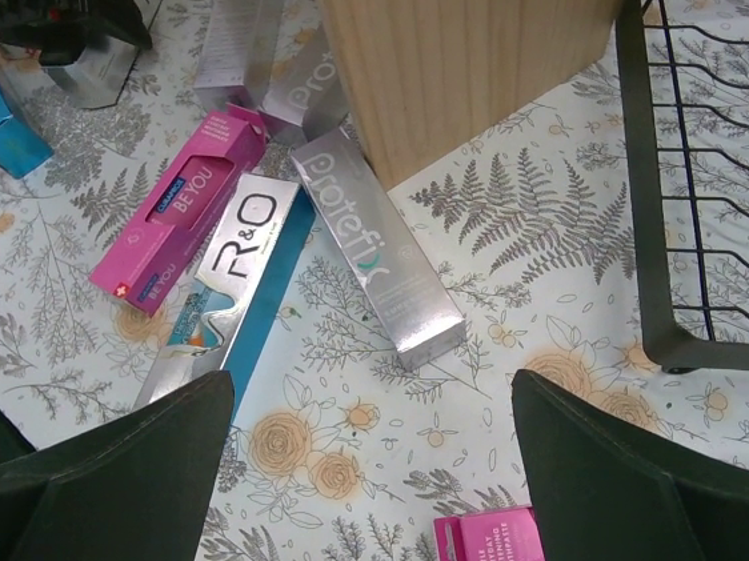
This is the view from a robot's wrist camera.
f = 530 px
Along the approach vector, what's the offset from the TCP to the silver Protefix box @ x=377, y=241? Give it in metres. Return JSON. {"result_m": 0.162}
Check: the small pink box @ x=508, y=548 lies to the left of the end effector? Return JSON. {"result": false}
